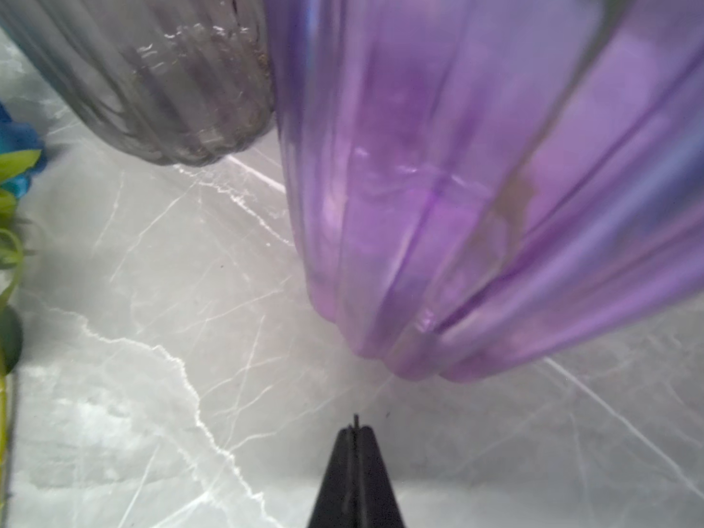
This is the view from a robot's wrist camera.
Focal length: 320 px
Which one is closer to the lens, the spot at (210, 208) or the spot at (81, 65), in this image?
Pretty sure it's the spot at (81, 65).
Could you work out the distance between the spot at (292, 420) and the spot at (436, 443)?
They're about 6 cm apart.
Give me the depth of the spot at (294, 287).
Somewhere near 15 cm.
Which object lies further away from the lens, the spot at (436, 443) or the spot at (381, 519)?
Looks like the spot at (436, 443).
